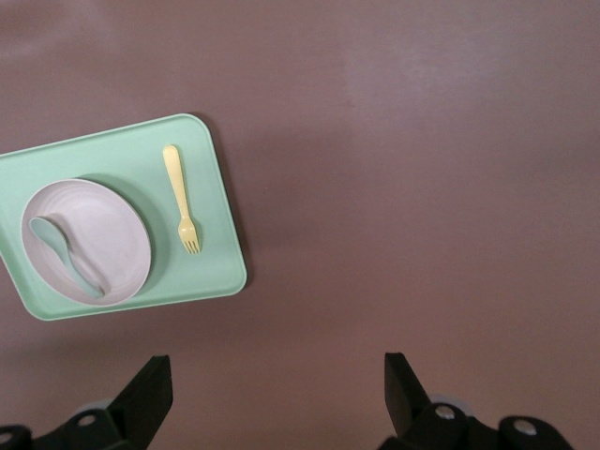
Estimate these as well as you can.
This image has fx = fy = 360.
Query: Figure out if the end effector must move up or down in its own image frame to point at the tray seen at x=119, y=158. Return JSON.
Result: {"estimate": "up"}
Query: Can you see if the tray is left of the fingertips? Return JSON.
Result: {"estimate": true}
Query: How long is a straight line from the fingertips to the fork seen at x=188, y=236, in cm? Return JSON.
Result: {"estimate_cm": 39.2}
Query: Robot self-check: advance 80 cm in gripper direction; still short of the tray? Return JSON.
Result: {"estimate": false}
